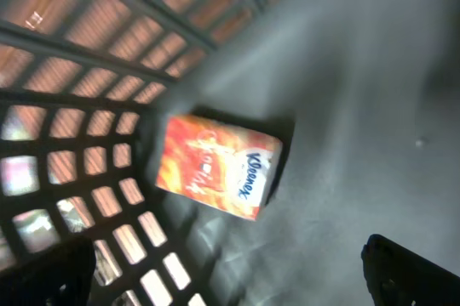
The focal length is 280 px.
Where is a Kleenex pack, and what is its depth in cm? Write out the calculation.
Pixel: (218, 167)
Endpoints: (163, 150), (273, 181)
Size in pixels = √((273 − 163)² + (181 − 150)²) = 114 px
Real size ≈ 7.3 cm
Depth = focal length × real size ÷ size in pixels = 280 × 7.3 ÷ 114 = 17.9 cm
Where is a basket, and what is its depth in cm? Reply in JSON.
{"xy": [55, 145], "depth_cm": 15.5}
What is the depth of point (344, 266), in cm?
18.3
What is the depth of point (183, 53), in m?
0.16
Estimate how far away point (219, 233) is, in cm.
21.2
